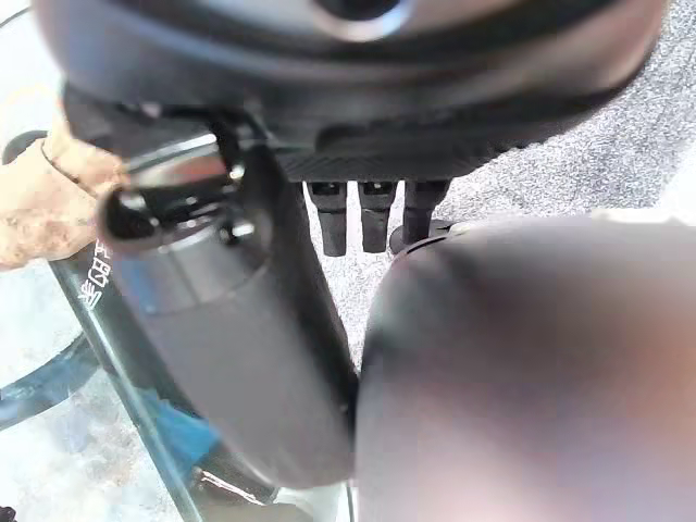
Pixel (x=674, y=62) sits 501 millimetres from the camera.
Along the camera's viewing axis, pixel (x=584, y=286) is 74 millimetres out.
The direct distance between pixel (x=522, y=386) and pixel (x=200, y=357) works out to 59 millimetres.
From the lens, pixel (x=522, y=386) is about 60 millimetres away.
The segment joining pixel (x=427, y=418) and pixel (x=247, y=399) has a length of 37 millimetres.
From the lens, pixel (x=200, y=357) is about 61 millimetres away.
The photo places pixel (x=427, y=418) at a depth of 63 millimetres.
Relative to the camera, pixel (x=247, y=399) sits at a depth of 70 millimetres.
